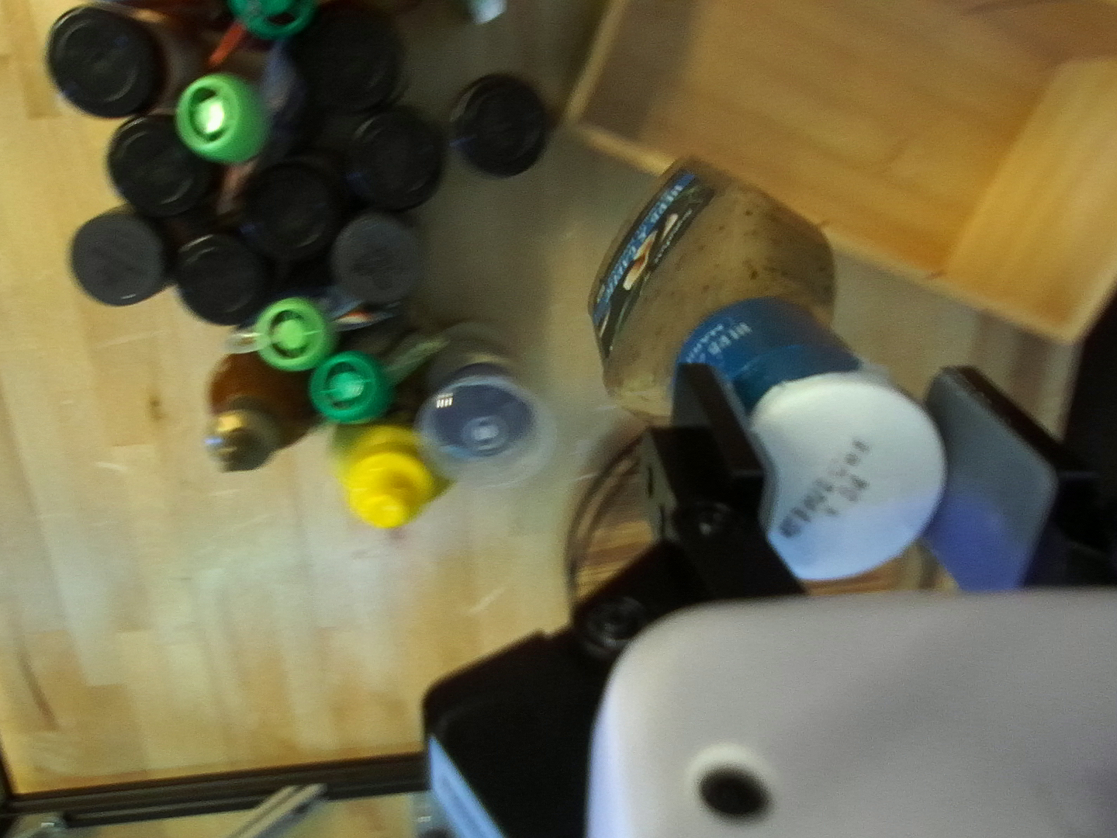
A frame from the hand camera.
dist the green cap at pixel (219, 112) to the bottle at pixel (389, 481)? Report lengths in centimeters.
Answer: 17.4 centimeters or so.
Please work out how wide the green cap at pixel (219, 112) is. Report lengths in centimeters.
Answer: Around 3.5 centimeters, I'd say.
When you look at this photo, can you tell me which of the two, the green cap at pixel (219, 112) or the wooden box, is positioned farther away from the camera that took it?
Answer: Farther: the wooden box
